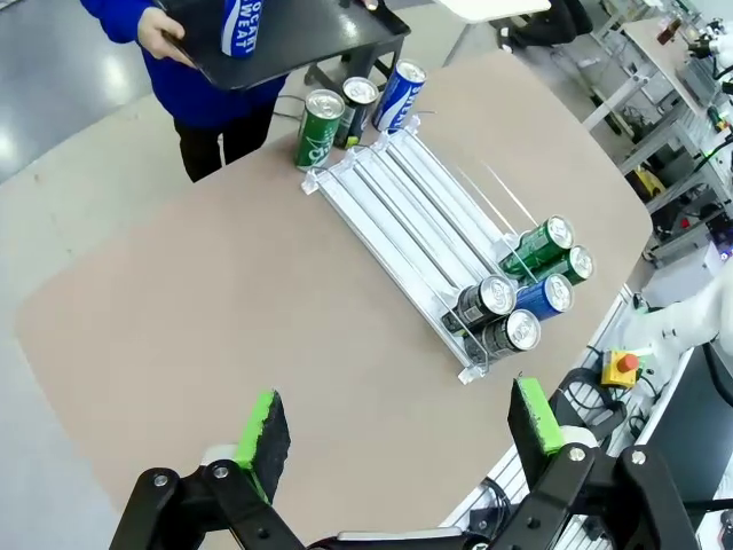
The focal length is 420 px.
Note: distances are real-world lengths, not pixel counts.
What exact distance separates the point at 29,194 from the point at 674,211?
3294mm

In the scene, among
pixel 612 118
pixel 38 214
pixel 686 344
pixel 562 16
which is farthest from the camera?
pixel 612 118

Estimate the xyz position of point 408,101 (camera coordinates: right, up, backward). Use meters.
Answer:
(0.067, 0.284, -0.616)

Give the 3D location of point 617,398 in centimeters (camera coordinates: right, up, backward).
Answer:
(58.3, -27.3, -81.1)

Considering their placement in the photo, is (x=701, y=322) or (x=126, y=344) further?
(x=701, y=322)

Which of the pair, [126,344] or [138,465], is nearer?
[138,465]

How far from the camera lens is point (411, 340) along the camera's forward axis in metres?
0.577

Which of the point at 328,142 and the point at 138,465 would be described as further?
the point at 328,142

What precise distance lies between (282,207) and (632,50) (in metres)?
3.793

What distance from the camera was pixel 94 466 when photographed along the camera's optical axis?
40.2 cm

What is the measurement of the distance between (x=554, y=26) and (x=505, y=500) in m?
2.915

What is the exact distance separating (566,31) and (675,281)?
1.824m

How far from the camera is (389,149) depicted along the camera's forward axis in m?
0.671

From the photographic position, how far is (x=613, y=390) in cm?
82.1

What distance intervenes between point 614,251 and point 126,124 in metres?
1.827

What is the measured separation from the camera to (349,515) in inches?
18.68

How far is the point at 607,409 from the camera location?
31.31 inches

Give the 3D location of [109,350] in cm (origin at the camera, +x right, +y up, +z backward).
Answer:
(-32.7, -8.9, -45.5)

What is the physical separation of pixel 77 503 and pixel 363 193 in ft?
4.341

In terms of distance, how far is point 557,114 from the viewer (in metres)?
0.875

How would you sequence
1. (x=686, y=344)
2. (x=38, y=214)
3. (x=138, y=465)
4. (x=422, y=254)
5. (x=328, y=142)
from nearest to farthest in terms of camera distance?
(x=138, y=465) → (x=328, y=142) → (x=422, y=254) → (x=686, y=344) → (x=38, y=214)

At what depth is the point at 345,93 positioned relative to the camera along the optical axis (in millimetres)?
547

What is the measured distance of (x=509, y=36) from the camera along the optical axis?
254.2 centimetres
